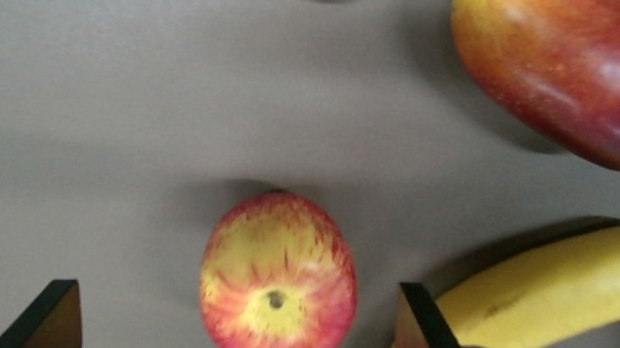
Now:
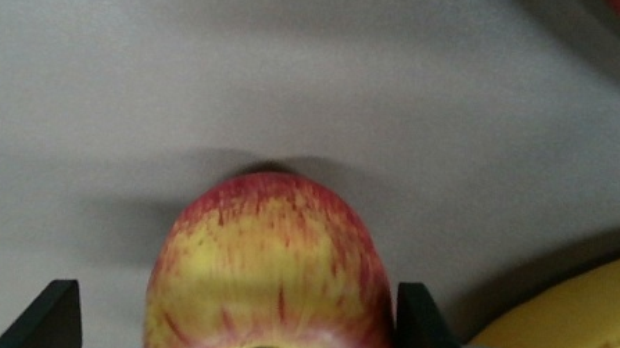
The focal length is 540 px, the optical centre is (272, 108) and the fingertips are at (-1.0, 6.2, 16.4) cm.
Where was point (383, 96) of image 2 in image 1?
[348, 143]
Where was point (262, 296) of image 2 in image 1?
[274, 255]
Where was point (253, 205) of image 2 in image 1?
[267, 209]
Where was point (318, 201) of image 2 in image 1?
[307, 208]
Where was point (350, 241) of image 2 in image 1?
[326, 229]
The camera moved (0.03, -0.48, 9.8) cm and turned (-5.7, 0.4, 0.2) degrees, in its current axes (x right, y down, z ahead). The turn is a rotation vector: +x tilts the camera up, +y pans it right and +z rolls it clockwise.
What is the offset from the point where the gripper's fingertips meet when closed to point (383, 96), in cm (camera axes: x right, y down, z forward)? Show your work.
In image 1: (348, 143)
Lens distortion: small
Corrected for the turn = (348, 143) rotated by (5.7, -0.4, -0.2) degrees = (344, 89)
Shift in x = 344 - 383 = -39 px
Pixels from centre = 344 - 272 = 72 px
Depth = (focal length * move right - pixels from centre * move ahead) / shift = (540 * 0.03 - 72 * 9.8) / (-39) = (16.2 - 705.6) / (-39) = -689.4 / (-39) = 17.7 cm
Right of the camera = (x - centre x) * depth / focal length = (383 - 272) * 17.7 / 540 = 3.6 cm
Down from the camera = (y - centre y) * depth / focal length = (96 - 108) * 17.7 / 540 = -0.4 cm
From the fingertips = (right, down, depth) - fingertips = (3.6, -0.4, 17.7) - (-1.0, 6.2, 16.4) = (4.6, -6.6, 1.3) cm
Between the fingers? no
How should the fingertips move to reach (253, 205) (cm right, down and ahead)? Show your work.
In image 1: (267, 209)
Lens distortion: small
Corrected for the turn = (267, 209) rotated by (5.7, -0.4, -0.2) degrees = (264, 154)
Shift in y = 154 - 205 = -51 px
Pixels from centre = 154 - 108 = 46 px
Depth = (focal length * move down - pixels from centre * move ahead) / shift = (540 * (-0.48) - 46 * 9.8) / (-51) = (-259.2 - 450.8) / (-51) = -710 / (-51) = 13.9 cm
Right of the camera = (x - centre x) * depth / focal length = (253 - 272) * 13.9 / 540 = -0.5 cm
Down from the camera = (y - centre y) * depth / focal length = (205 - 108) * 13.9 / 540 = 2.5 cm
From the fingertips = (right, down, depth) - fingertips = (-0.5, 2.5, 13.9) - (-1.0, 6.2, 16.4) = (0.5, -3.7, -2.5) cm
Between the fingers? no
